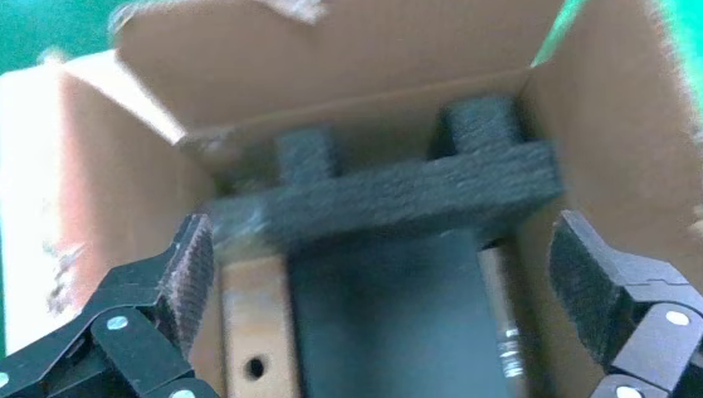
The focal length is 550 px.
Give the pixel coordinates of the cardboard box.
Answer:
[254,367]

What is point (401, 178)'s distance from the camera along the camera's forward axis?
31.0cm

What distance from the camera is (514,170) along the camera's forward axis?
0.308 metres

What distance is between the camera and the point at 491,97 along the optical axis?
33.4cm

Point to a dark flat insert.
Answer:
(395,349)

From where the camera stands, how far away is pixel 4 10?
0.499 m

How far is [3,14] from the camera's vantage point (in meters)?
0.498

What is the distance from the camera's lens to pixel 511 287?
0.387 metres

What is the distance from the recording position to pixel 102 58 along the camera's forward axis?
1.554 feet
